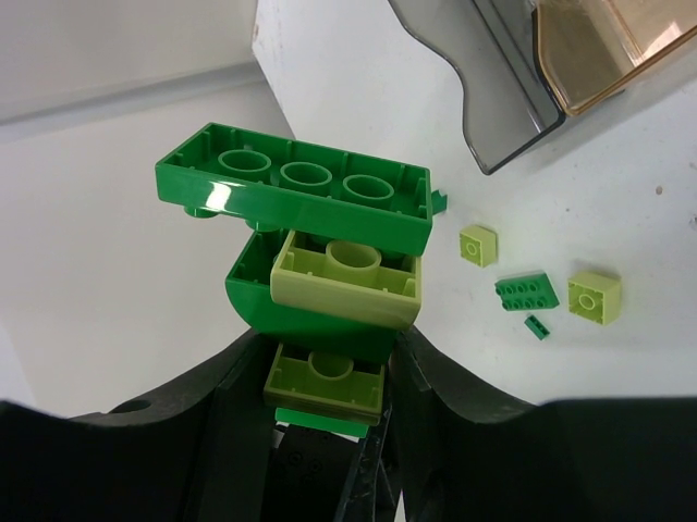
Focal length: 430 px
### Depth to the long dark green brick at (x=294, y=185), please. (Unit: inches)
It's 4.0 in away.

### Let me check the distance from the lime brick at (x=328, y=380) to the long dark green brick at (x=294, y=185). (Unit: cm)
I get 5.0 cm.

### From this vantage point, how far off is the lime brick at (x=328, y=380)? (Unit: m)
Looks like 0.111 m.

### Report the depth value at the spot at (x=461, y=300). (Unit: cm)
Looks like 52.2 cm.

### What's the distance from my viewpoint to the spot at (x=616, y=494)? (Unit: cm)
The spot at (x=616, y=494) sits about 3.0 cm away.

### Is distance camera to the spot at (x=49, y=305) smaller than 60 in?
Yes

